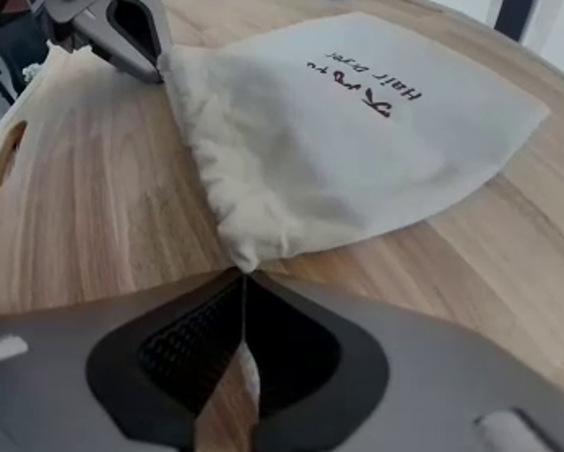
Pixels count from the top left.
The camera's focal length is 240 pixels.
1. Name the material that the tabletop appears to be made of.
Light brown wood
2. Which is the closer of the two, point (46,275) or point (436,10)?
point (46,275)
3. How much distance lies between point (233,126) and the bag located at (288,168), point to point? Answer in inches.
approx. 1.9 in
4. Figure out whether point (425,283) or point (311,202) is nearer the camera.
point (425,283)
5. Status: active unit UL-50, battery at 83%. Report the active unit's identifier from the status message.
The active unit is UL-50.
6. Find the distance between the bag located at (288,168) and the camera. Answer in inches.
approx. 5.5 in
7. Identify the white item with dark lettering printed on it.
It is a white fabric pouch with a gathered opening, labelled as a hair dryer bag.
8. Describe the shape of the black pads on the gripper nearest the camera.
The black pads are angular and taper together to a point at the tip.
